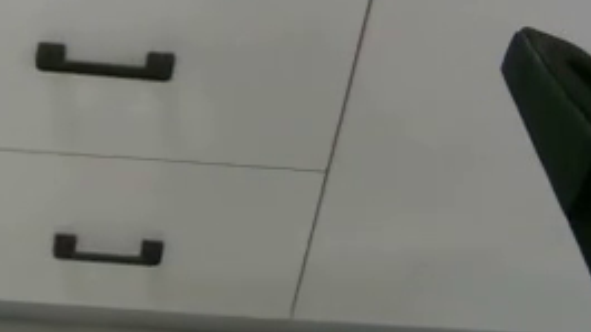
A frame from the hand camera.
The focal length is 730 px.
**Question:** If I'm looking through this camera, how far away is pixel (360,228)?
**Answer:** About 26.7 inches.

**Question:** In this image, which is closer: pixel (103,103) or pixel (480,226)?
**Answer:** Pixel (103,103).

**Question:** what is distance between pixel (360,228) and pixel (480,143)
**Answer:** About 5.2 inches.

